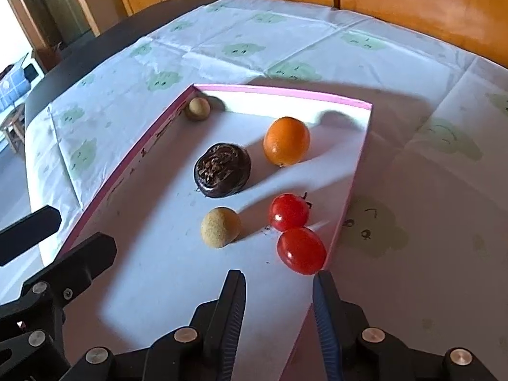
Could you check if the dark fruit at (221, 170) is to the left or right of the small red tomato at (299, 246) in this image?
left
Would the robot find the dark fruit at (221, 170) narrow enough for its fingers, which open to 3.4 inches?
Yes
To head to the small red tomato at (299, 246), should the dark fruit at (221, 170) move down or up in the image?
down
